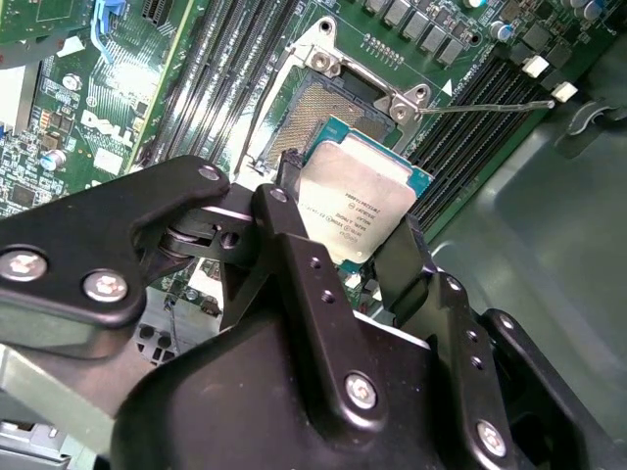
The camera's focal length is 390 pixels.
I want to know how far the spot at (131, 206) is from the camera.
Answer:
~8.2 centimetres
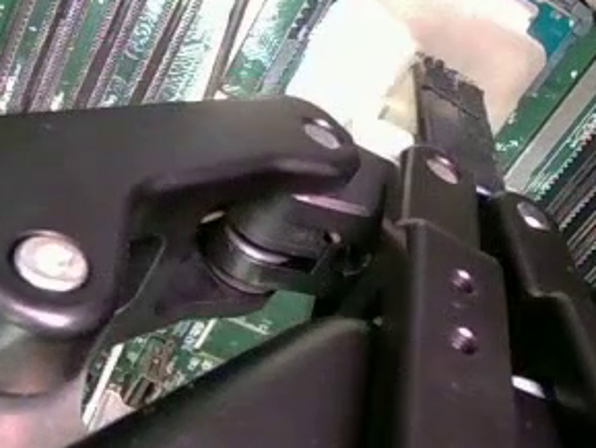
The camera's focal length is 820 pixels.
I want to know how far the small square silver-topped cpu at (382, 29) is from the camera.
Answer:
~15.8 centimetres
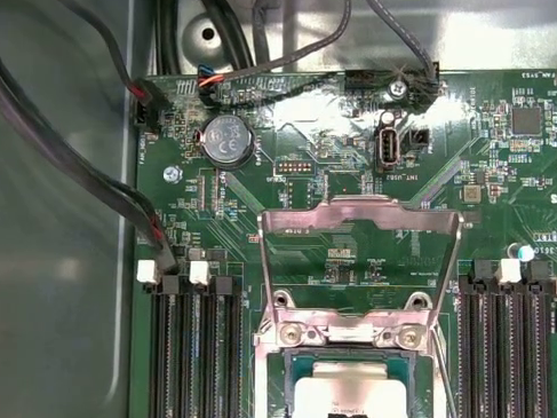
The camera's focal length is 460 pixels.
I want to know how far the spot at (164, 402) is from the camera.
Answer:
~18.1 centimetres
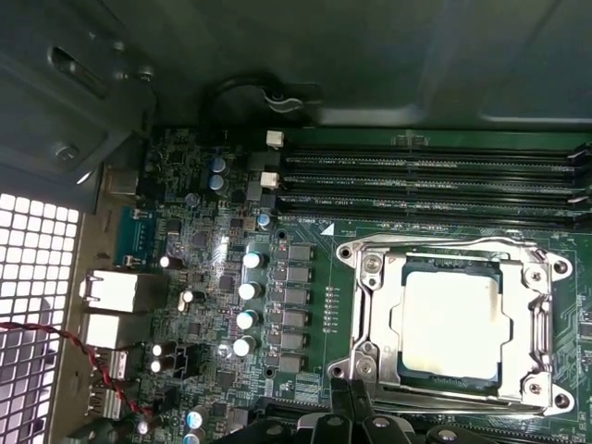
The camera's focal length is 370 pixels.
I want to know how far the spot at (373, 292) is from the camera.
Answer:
~16.6 centimetres
